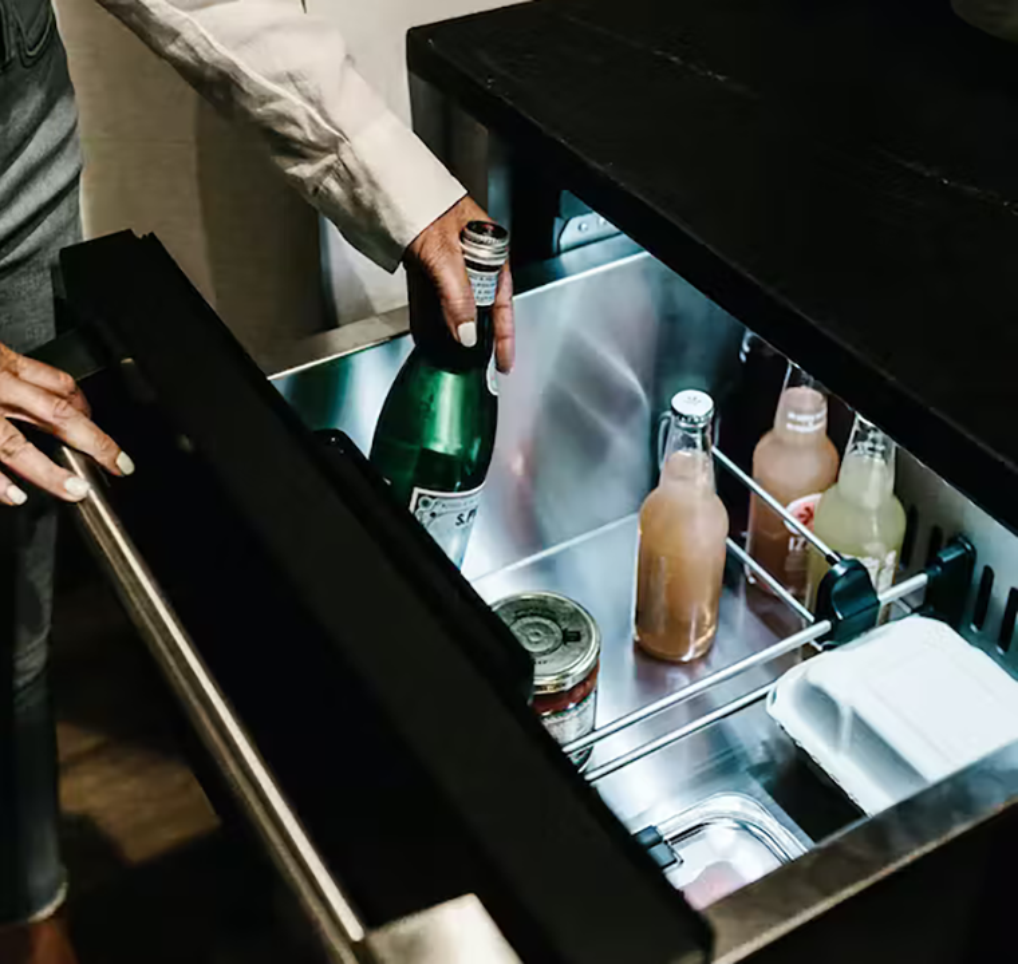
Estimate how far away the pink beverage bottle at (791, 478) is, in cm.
100.9
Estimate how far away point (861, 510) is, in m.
0.957
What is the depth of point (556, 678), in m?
0.831
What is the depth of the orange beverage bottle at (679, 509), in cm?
95.8
